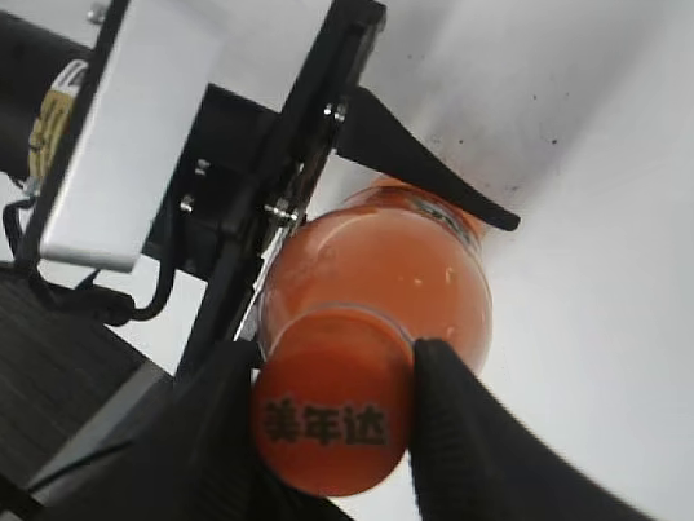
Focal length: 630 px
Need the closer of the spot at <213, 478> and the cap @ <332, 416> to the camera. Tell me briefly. Looks like the spot at <213, 478>.
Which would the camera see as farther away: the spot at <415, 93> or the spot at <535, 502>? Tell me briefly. the spot at <415, 93>
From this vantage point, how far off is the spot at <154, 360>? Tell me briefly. Somewhere near 38.6 cm.
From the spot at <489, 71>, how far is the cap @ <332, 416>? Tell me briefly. Just about 25.9 cm.
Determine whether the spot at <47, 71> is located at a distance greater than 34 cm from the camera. No
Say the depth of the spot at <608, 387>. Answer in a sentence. It's roughly 32.2 cm from the lens.
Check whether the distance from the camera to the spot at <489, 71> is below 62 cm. Yes
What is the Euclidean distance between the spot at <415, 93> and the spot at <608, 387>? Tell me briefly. Estimated: 17.9 cm.
